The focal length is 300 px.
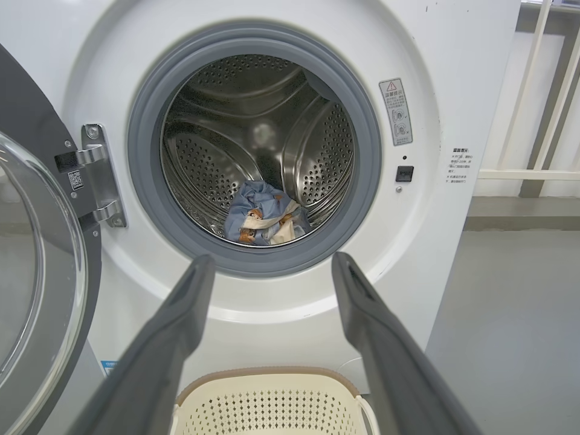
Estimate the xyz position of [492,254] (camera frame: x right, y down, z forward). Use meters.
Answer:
(0.726, 0.134, 1.068)

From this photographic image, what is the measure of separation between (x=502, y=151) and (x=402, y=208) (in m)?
1.141

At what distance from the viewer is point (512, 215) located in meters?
1.247

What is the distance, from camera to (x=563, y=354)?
65.3 cm

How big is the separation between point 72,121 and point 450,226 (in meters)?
0.480

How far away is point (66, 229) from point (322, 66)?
0.938 ft

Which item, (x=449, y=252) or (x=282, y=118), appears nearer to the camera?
(x=449, y=252)

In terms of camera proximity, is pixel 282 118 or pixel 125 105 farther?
pixel 282 118

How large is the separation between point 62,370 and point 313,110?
1.799 ft

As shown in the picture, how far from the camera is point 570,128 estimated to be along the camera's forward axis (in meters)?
1.171

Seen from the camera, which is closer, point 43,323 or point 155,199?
point 43,323

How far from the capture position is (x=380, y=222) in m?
0.408

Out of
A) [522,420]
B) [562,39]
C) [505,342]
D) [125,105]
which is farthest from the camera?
[562,39]

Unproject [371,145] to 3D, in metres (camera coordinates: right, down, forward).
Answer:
(0.099, -0.087, 0.359)

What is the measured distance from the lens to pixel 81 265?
224 millimetres

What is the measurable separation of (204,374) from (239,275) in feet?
0.662

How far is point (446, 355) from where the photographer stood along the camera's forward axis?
2.133 ft

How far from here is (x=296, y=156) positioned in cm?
64.1

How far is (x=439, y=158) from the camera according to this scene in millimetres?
358

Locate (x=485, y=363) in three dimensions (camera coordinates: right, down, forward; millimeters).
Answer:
(417, 312, 634)

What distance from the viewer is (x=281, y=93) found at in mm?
568

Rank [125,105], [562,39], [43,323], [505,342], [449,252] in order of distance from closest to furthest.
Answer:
[43,323] < [125,105] < [449,252] < [505,342] < [562,39]

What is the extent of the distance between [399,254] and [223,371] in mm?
328
